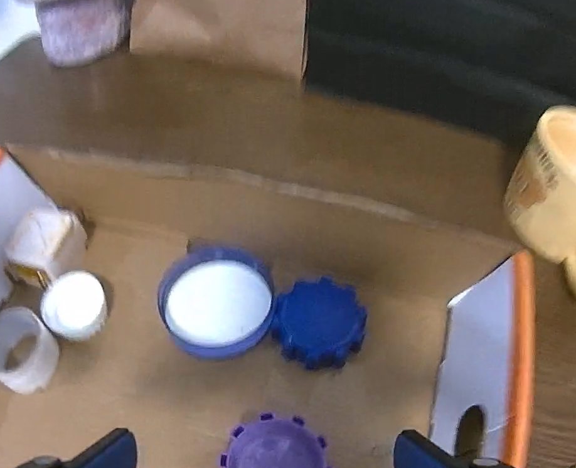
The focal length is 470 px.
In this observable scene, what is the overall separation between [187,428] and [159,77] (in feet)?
1.152

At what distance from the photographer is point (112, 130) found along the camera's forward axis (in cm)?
39.5

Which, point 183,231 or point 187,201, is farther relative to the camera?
point 183,231

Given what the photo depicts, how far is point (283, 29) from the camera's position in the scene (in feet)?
1.347

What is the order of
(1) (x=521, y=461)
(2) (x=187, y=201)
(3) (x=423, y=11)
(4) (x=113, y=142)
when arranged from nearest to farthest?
(1) (x=521, y=461) < (2) (x=187, y=201) < (3) (x=423, y=11) < (4) (x=113, y=142)

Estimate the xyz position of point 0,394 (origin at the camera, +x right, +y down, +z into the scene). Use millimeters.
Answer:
(-177, 91, 235)

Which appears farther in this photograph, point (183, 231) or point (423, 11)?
point (423, 11)

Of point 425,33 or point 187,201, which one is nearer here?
point 187,201

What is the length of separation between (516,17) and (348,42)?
0.144m

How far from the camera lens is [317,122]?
39.6cm

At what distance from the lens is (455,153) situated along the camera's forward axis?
0.378 meters

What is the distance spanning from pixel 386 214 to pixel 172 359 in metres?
0.144

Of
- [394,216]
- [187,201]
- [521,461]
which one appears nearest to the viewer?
[521,461]

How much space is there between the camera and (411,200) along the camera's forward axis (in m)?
0.340

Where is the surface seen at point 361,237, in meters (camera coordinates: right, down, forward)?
(0.040, 0.001, 0.256)

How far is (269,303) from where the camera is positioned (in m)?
0.270

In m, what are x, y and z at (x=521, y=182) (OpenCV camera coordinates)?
(0.168, -0.043, 0.309)

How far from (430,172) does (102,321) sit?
265 millimetres

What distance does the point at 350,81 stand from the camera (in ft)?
1.332

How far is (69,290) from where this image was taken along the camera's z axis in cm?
26.4

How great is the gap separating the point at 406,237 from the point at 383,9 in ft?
0.699

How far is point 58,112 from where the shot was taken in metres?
0.420

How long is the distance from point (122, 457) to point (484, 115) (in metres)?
0.384
